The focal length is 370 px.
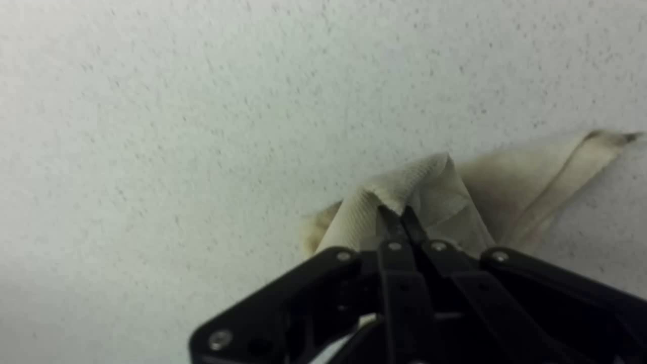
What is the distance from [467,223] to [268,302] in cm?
15.3

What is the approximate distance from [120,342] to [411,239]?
334mm

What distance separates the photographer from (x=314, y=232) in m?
0.270

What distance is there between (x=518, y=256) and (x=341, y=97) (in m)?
0.154

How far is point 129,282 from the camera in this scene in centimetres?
32.4

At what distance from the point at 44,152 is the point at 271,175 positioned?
0.192 m

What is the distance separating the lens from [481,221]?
221 millimetres

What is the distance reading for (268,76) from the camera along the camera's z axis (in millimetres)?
247

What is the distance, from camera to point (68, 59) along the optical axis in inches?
10.78

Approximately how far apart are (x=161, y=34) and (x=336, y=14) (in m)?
0.122

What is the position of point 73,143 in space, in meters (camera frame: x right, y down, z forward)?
(-0.198, -0.031, 0.293)

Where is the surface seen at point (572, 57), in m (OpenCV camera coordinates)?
(0.141, -0.072, 0.212)

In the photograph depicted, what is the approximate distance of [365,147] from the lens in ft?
0.816

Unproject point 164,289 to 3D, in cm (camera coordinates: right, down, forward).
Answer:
(-13.8, 9.2, 31.9)

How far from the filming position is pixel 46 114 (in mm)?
291

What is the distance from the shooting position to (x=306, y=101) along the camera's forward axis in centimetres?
24.7

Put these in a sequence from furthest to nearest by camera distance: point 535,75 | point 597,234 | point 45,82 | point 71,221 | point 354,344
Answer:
point 71,221 > point 45,82 > point 597,234 > point 535,75 > point 354,344

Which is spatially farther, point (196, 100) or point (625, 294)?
point (196, 100)

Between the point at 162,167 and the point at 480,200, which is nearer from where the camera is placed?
the point at 480,200

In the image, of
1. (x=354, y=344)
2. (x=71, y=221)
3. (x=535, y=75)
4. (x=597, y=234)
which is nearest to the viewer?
(x=354, y=344)

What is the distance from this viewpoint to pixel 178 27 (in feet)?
0.822

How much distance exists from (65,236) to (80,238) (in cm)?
1.5

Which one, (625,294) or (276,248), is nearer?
(625,294)
